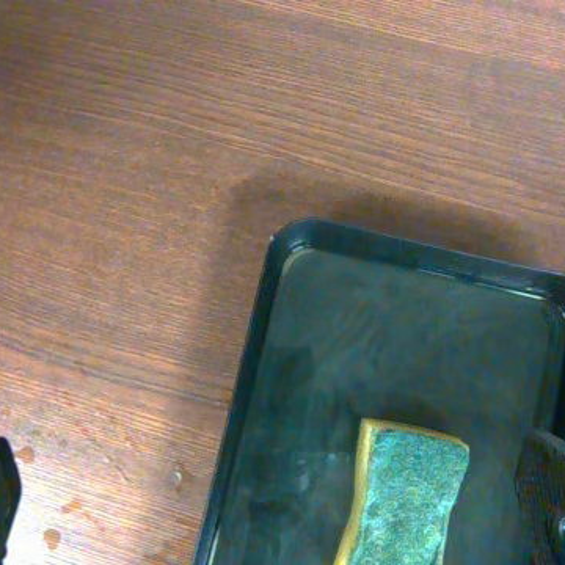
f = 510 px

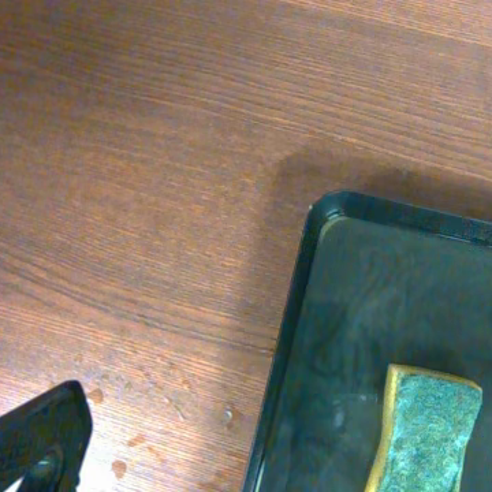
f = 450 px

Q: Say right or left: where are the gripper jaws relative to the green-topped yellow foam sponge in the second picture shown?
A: left
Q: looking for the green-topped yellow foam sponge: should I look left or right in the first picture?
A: right
